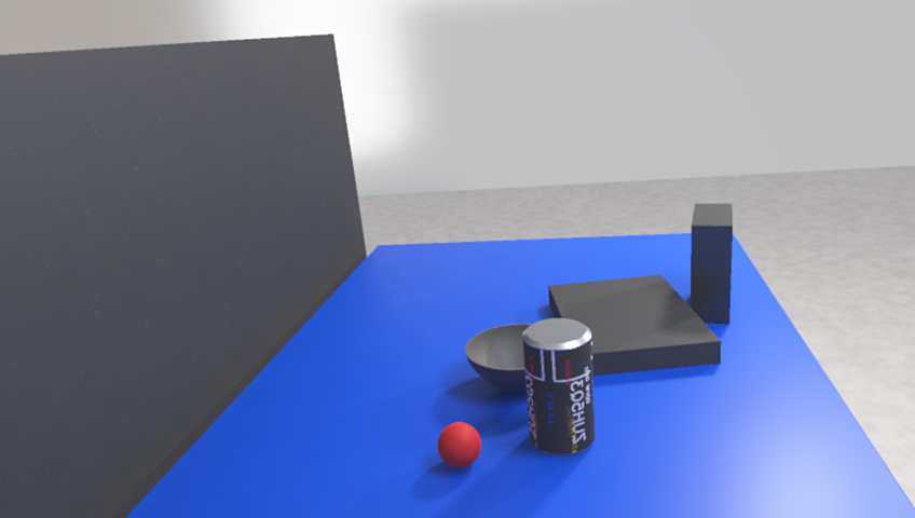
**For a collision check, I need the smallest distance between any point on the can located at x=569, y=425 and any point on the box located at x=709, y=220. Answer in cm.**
29.1

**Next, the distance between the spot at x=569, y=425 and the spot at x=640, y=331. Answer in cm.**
23.5

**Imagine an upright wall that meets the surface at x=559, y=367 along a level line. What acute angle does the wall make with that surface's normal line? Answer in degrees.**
90

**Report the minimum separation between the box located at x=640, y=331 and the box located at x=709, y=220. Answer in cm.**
0.5

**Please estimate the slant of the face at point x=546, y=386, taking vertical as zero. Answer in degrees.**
0

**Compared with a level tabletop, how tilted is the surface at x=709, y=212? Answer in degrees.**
0

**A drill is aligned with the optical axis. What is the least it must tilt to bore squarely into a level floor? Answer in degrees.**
72

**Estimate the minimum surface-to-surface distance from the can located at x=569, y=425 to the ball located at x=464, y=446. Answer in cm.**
5.3

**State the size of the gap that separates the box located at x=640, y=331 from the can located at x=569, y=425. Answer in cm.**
9.6

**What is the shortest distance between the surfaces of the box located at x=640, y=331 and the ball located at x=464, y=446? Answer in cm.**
18.4

